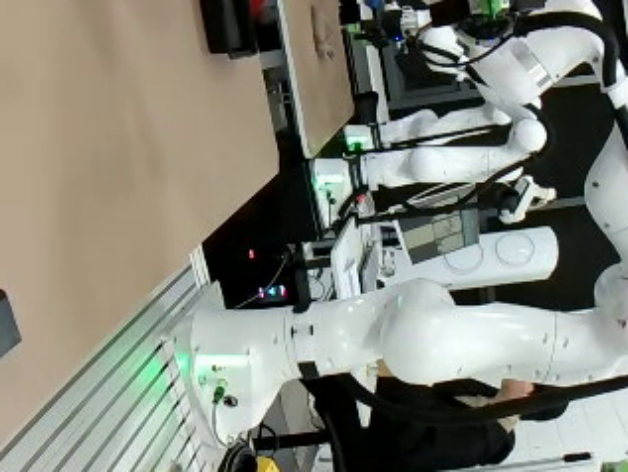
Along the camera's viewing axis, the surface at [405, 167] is 212.3 centimeters out.
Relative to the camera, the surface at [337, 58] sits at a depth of 277.9 centimeters.
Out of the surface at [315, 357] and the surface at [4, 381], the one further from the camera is the surface at [315, 357].
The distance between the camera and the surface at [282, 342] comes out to 103.7 centimeters.
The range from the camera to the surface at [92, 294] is 53.8 centimeters.
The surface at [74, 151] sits 53.7 centimeters from the camera.
